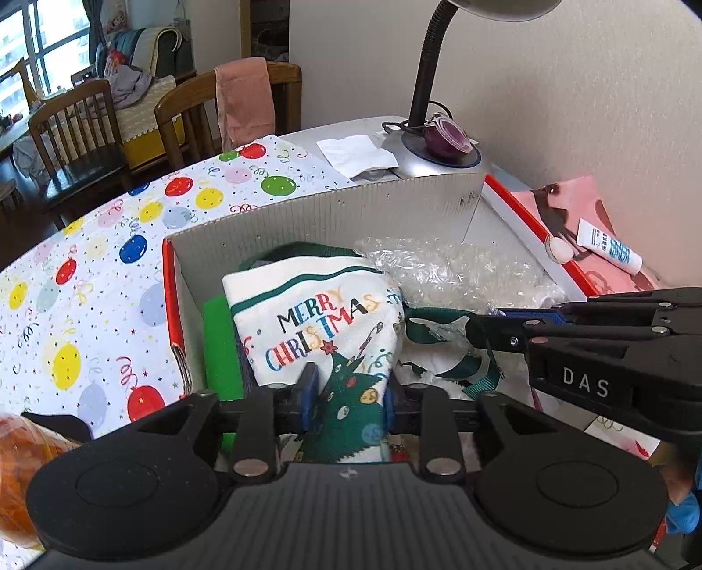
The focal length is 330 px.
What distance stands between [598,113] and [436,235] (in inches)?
14.79

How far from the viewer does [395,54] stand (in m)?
0.568

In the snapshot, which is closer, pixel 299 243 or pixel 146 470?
pixel 146 470

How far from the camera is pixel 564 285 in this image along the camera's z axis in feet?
0.712

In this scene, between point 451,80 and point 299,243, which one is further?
point 451,80

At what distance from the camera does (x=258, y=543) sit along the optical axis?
0.128 feet

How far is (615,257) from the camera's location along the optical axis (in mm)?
358

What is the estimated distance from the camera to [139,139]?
1.296 meters

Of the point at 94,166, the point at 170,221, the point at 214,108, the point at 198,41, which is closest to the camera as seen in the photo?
the point at 170,221

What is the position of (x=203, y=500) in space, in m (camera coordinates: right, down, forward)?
(-0.026, 0.037, 0.046)

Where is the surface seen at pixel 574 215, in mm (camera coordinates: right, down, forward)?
(335, -113, 396)

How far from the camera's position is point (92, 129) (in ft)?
3.472

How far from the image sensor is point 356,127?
1.731 ft

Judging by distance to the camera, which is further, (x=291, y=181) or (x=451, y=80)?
(x=451, y=80)

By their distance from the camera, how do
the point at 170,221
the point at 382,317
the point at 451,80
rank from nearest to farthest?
the point at 382,317 → the point at 170,221 → the point at 451,80

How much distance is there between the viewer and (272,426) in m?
0.075

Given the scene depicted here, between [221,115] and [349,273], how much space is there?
0.850 m

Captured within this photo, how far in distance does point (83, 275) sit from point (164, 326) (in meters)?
0.156

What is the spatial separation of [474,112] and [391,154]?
0.808 feet

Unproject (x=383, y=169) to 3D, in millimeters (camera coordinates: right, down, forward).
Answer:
(47, -169, 433)

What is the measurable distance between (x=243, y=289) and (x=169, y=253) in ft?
0.192

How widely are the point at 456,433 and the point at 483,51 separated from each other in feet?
2.044

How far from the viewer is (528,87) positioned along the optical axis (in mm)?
414
